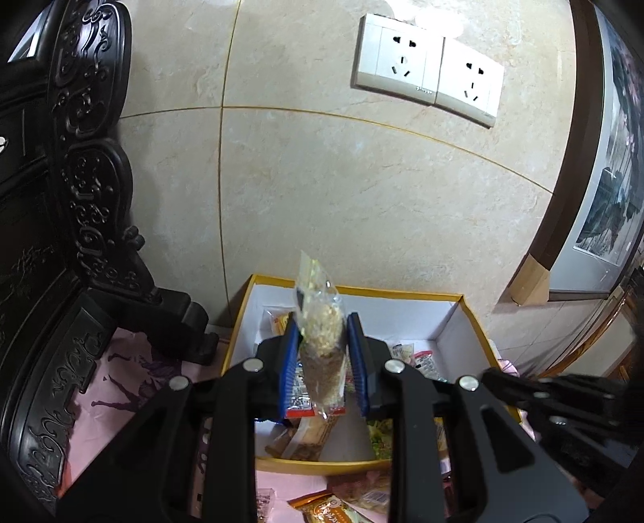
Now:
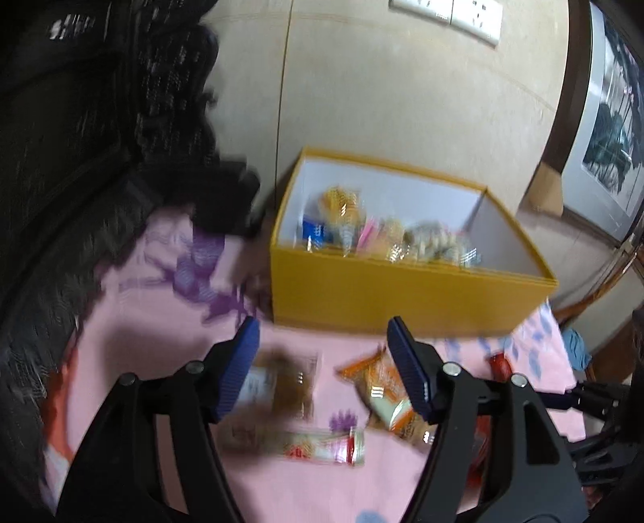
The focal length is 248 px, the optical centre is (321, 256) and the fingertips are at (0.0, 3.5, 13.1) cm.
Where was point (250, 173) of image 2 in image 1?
[195, 305]
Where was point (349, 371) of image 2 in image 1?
[298, 507]
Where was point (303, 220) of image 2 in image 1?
[258, 341]
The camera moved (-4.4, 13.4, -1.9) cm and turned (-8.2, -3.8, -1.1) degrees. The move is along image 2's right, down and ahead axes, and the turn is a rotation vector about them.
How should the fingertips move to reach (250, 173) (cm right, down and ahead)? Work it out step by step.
Same point in image 1: (195, 305)
Lens distortion: too large to triangulate
Depth by eye ≈ 31.0 cm
Right of the camera ≈ -9.6 cm
Down from the camera ≈ -11.2 cm
Offset = (right, down, depth) − fingertips = (-9.6, -11.2, 31.0) − (0.0, 3.5, 13.1) = (-9.6, -14.7, 17.9) cm
Would the fingertips close on that exact spot? no
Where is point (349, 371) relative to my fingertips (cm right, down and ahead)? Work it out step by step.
Same point in image 1: (298, 507)
Lens distortion: too large to triangulate
Depth by eye ≈ 22.3 cm
Right of the camera ≈ 2.8 cm
Down from the camera ≈ 11.3 cm
Offset = (right, down, depth) − fingertips = (2.8, 11.3, 22.3) − (0.0, 3.5, 13.1) = (2.8, 7.8, 9.2) cm
Would the fingertips close on that exact spot? no
